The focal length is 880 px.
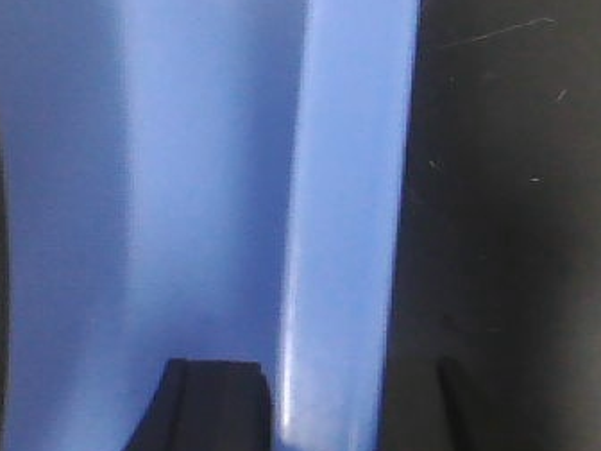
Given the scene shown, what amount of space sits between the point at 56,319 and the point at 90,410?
0.057 ft

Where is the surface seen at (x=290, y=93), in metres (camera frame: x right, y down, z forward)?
(-0.002, -0.024, 0.164)

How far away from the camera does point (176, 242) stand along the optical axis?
0.16m

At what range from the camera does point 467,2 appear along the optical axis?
0.34 meters

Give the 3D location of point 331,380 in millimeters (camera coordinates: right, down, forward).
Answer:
(4, 17, 101)

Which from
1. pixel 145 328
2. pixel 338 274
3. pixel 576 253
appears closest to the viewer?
pixel 338 274

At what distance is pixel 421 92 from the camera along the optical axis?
352 millimetres

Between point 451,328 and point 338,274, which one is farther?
point 451,328

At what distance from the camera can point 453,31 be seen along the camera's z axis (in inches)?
13.67

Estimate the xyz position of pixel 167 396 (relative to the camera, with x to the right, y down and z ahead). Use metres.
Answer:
(-0.015, 0.019, 0.099)

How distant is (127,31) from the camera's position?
0.546ft

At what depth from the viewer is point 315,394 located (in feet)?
0.33

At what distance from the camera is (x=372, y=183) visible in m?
0.10

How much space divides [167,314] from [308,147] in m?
0.07

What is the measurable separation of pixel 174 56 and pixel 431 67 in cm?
20.2

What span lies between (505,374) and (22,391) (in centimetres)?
22.5

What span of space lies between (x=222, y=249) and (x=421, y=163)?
0.480 ft

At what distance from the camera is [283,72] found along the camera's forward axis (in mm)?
164

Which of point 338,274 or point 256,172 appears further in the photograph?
point 256,172

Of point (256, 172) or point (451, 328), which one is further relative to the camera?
point (451, 328)

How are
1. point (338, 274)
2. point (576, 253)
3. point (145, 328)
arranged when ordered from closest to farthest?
point (338, 274) < point (145, 328) < point (576, 253)

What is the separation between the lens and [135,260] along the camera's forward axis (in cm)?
16.3
